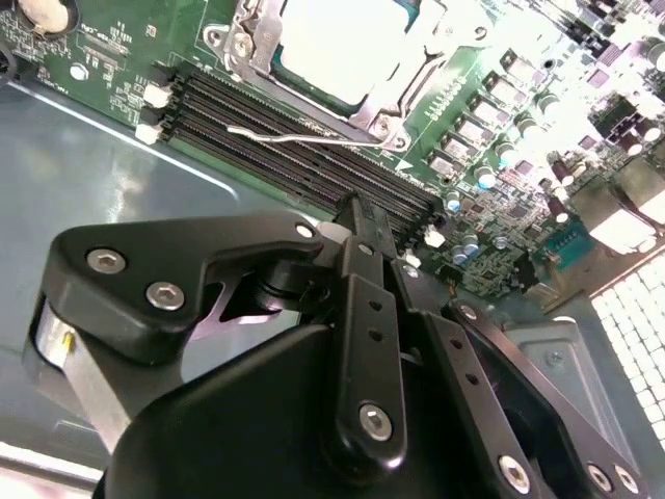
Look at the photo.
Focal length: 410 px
- Please tell me the depth of point (469, 34) as seen from the camera. In cm, please.
- 16.4 cm
- Which is farther from the spot the photo was taken from, point (145, 217) or point (313, 379)?
- point (145, 217)
- From the camera, how far is point (508, 206)? In cm, please.
- 21.7 cm
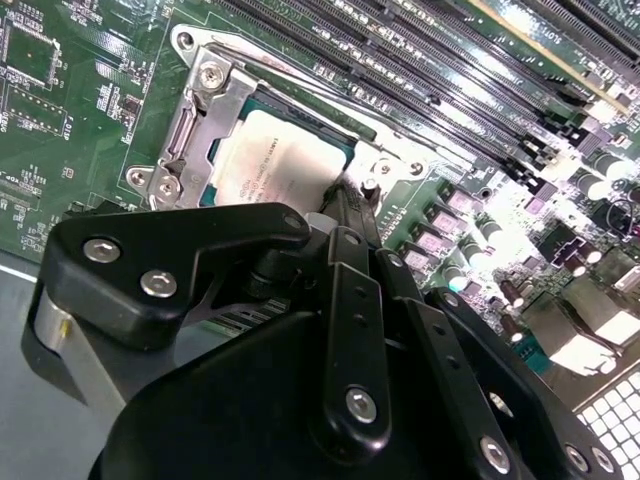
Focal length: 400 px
- Please tell me the depth of point (337, 217) as seen from the camera. In cm, please.
- 14.5 cm
- Which is farther from the spot the photo was taken from, point (40, 58) or point (57, 278)?
- point (40, 58)
- From the camera, how far is point (470, 353)? In cm, please.
- 10.8 cm
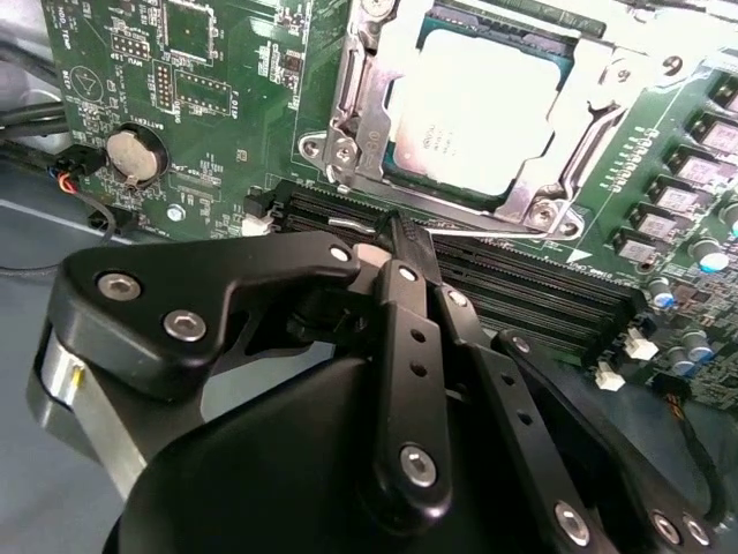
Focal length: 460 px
- Please tell me the depth of point (167, 262) as seen from the camera. In cm, please.
- 8.5 cm
- Which is farther from the spot the photo was taken from, point (731, 373) or point (715, 260)?
- point (731, 373)
- From the camera, how far is point (69, 365)? In cm, please.
- 7.3 cm
